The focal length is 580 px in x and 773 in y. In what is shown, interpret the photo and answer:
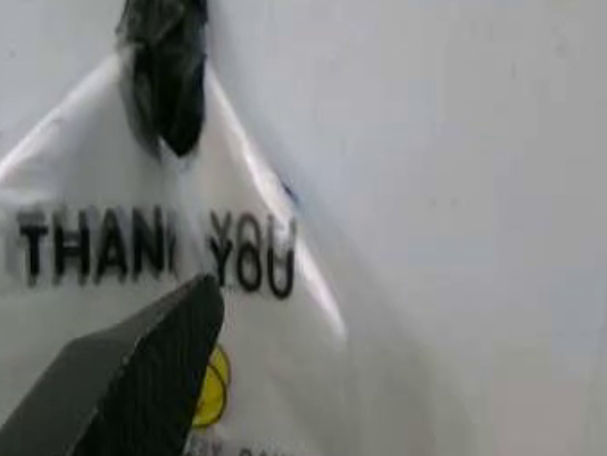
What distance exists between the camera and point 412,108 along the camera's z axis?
0.492m

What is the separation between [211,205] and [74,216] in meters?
0.105

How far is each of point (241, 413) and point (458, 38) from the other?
29.5 cm

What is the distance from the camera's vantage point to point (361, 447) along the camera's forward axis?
530 millimetres

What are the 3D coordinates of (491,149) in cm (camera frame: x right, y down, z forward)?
(16.2, -5.1, 49.0)

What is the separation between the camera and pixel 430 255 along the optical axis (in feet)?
1.657

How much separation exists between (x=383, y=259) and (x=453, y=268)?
2.46 inches

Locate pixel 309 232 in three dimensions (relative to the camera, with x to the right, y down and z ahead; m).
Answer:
(0.007, 0.004, 0.512)

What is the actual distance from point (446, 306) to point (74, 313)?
309 millimetres

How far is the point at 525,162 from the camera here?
0.488 m

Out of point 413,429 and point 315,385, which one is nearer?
point 315,385

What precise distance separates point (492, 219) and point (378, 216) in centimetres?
10.1

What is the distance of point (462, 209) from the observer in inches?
19.59

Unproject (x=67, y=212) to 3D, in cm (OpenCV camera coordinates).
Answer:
(-18.0, -0.7, 49.1)

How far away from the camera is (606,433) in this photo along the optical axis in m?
0.509

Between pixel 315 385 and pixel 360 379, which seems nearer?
pixel 315 385

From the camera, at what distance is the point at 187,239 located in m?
0.498

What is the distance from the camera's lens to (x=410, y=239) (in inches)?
19.89

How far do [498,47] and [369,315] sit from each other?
20.5cm

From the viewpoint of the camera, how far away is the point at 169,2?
1.578 feet
